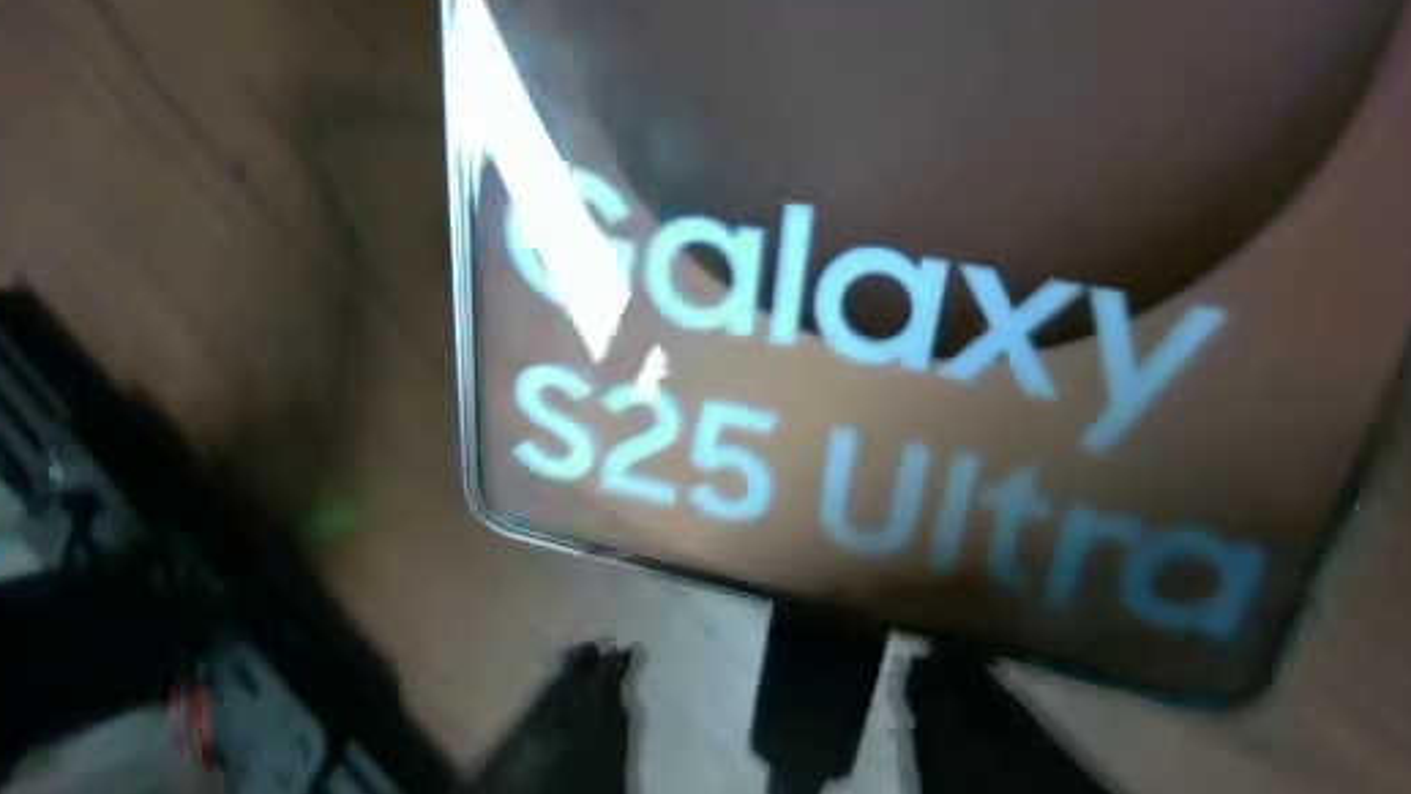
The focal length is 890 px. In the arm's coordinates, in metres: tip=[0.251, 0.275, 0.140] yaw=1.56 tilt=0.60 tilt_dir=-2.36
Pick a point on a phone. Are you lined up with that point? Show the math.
Phone: pixel (1071, 416)
Going straight down, the gripper lands at: (993, 511)
Offset right in the picture ~ 0.035 m
Offset up in the picture ~ 0.033 m
Picture right, in the arm's axes = (cos(yaw), sin(yaw)) = (cos(1.56), sin(1.56)) = (0.011, 1.000)
Picture up, in the arm's axes = (-sin(yaw), cos(yaw)) = (-1.000, 0.011)
Move = offset right * picture right + offset up * picture up = 0.035 * (0.011, 1.000) + 0.033 * (-1.000, 0.011) = (-0.033, 0.035) m
Goal = tip + move = (0.251, 0.275) + (-0.033, 0.035) = (0.218, 0.310) m
Distance to move = sqrt((-0.033)**2 + 0.035**2) = 0.048 m
Lined up (within 0.02 m)? 0.048 >= 0.02, so no
